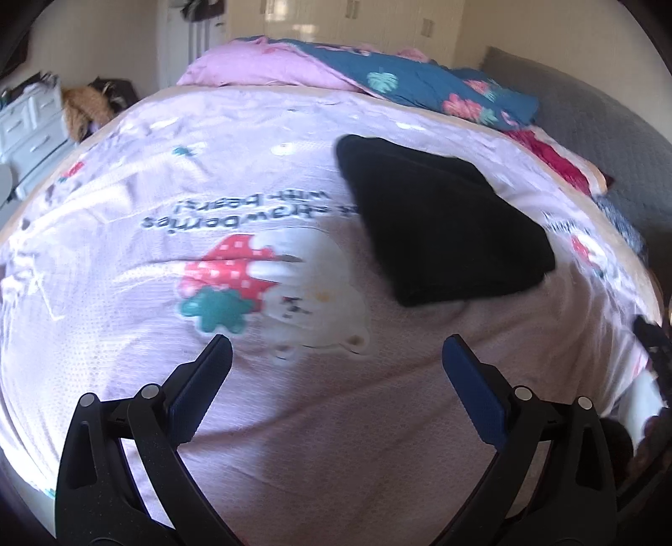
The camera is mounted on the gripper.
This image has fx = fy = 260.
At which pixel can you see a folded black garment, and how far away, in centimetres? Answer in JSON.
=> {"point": [441, 223], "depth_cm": 20.4}
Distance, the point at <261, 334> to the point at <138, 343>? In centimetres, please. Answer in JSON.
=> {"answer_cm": 9.4}
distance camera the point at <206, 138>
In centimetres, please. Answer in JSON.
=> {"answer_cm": 36.6}
